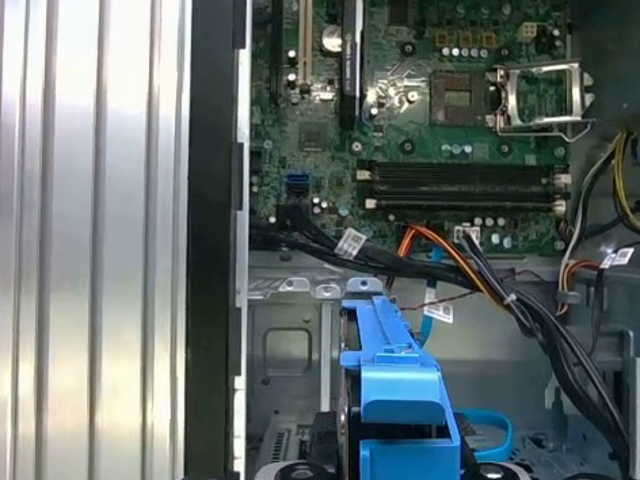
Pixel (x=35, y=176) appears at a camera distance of 42.3 centimetres.
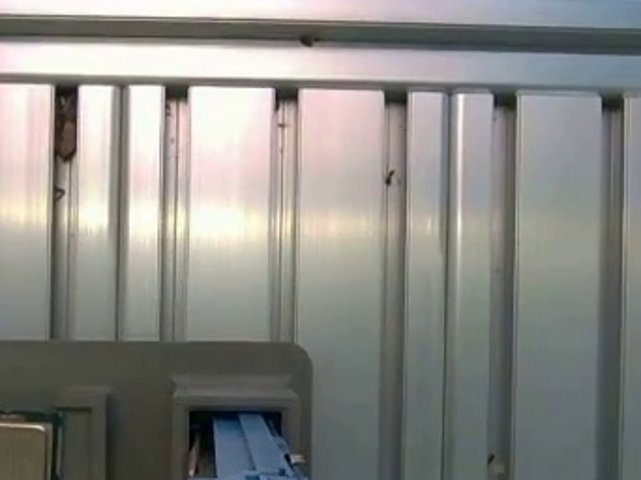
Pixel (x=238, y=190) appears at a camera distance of 27.0 centimetres.
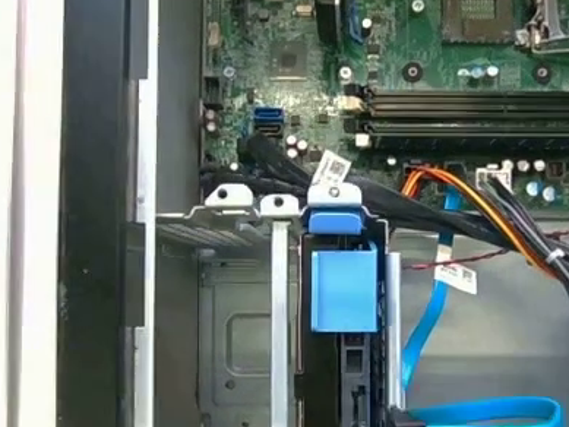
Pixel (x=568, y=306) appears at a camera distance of 32.8 centimetres.
